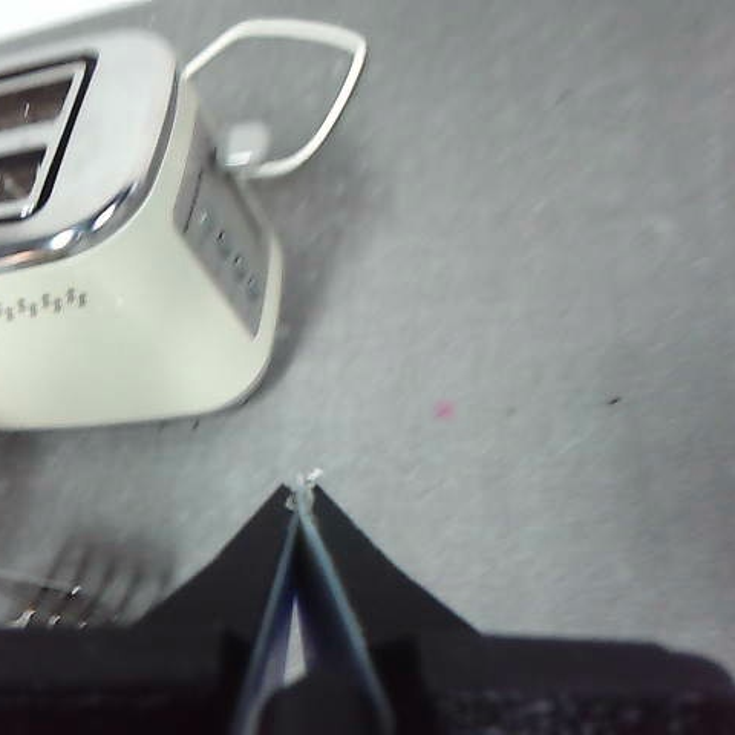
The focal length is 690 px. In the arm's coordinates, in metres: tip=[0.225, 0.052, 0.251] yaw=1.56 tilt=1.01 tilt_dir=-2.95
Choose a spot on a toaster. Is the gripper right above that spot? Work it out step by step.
Toaster: pixel (45, 253)
Going straight down, the gripper lands at: (462, 705)
Gap right in the image: about -0.136 m
Gap up in the image: about 0.152 m
Image right, in the arm's axes = (cos(yaw), sin(yaw)) = (cos(1.56), sin(1.56)) = (0.011, 1.000)
Image up, in the arm's axes = (-sin(yaw), cos(yaw)) = (-1.000, 0.011)
Move = gap right * image right + gap up * image up = -0.136 * (0.011, 1.000) + 0.152 * (-1.000, 0.011) = (-0.153, -0.134) m
Target = tip + move = (0.225, 0.052) + (-0.153, -0.134) = (0.072, -0.082) m
Distance to move = sqrt((-0.153)^2 + (-0.134)^2) = 0.203 m
Lined up (within 0.02 m)? 0.203 >= 0.02, so no
